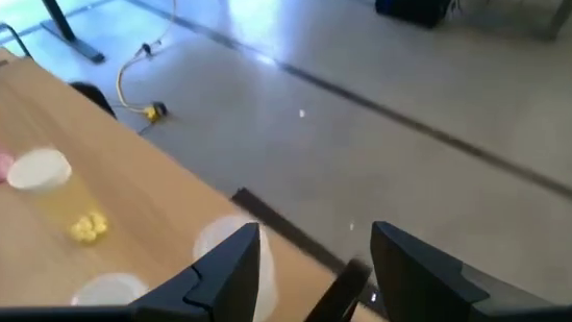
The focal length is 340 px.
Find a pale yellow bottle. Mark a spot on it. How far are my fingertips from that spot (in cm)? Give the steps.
Where the fingertips would meet: at (321, 234), depth ≈ 10.9 cm
Pale yellow bottle: at (40, 176), depth ≈ 16.5 cm
Forward = object depth - fingertip depth = 16.5 - 10.9 = 5.6 cm
Right of the fingertips ≈ -13.3 cm
Down from the fingertips ≈ -1.9 cm
Total distance = √(forward² + right² + down²) = √(5.6² + (-13.3)² + (-1.9)²) = 14.6 cm
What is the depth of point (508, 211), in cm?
142.3
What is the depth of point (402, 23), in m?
2.436
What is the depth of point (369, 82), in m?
1.990
